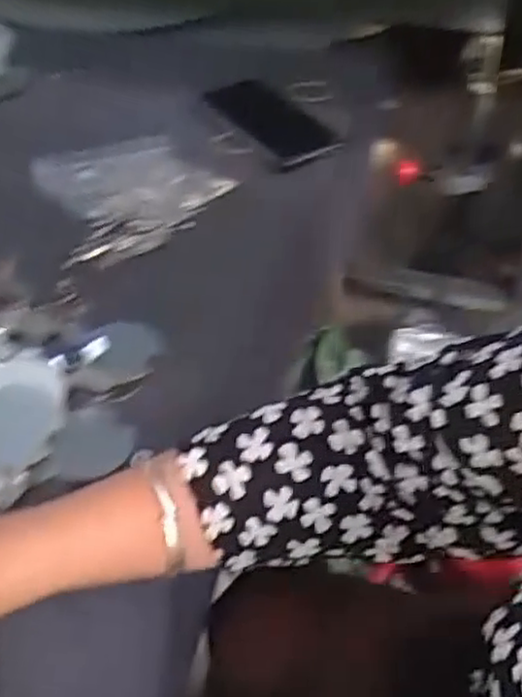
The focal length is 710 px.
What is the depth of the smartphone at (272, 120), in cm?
67.0
